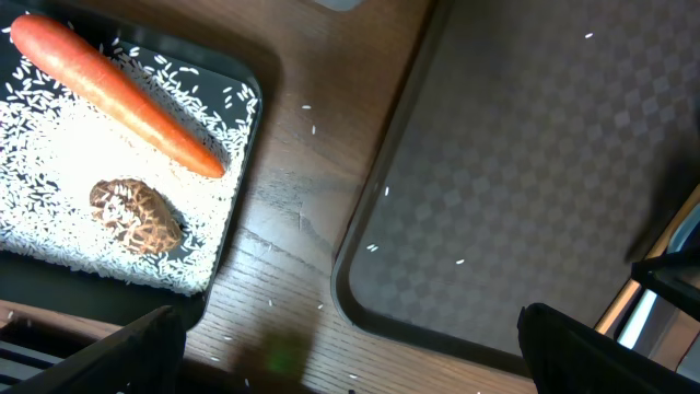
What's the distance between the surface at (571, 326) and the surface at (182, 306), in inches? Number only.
10.3

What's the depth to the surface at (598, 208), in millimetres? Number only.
295

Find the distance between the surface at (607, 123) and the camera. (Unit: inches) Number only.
11.0

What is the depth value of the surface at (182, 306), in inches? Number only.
10.4

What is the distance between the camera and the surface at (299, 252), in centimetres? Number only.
27.6

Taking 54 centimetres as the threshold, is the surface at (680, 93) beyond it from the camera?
No

